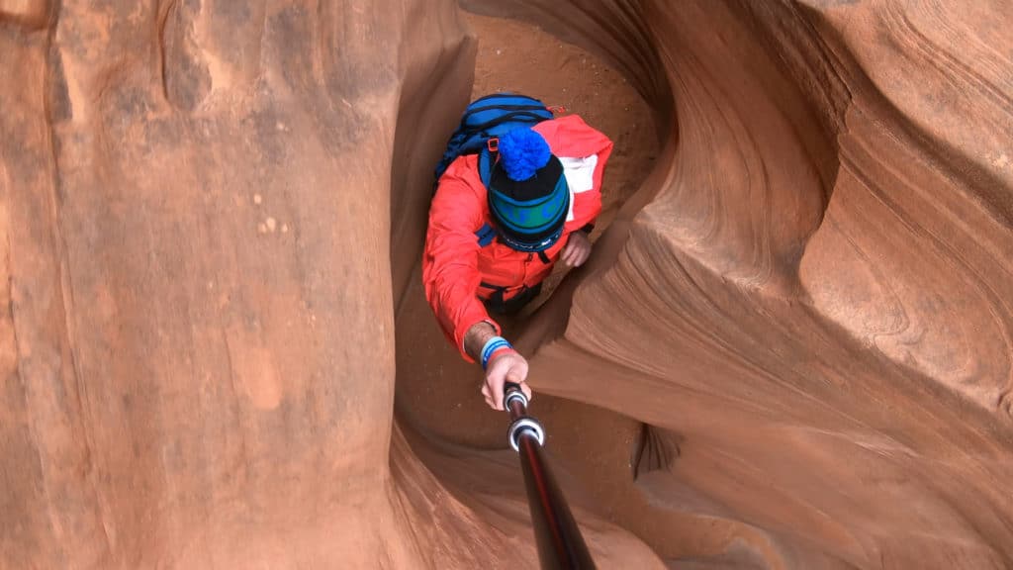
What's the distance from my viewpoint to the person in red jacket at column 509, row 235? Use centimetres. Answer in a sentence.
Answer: The depth of the person in red jacket at column 509, row 235 is 258.6 centimetres.
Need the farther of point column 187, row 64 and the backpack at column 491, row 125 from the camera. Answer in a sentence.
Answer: Checking point column 187, row 64 against the backpack at column 491, row 125, the farther from the camera turns out to be the backpack at column 491, row 125.
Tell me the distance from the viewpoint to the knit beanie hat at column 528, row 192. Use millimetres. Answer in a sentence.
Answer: The estimated depth of the knit beanie hat at column 528, row 192 from the camera is 2452 millimetres.
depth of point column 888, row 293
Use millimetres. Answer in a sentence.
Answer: The camera sees point column 888, row 293 at a depth of 2410 millimetres.
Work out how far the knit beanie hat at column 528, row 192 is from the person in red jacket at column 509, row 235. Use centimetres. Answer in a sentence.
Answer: Measured in 3D, the distance from the knit beanie hat at column 528, row 192 to the person in red jacket at column 509, row 235 is 17.2 centimetres.
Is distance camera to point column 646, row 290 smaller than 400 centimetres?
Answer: yes
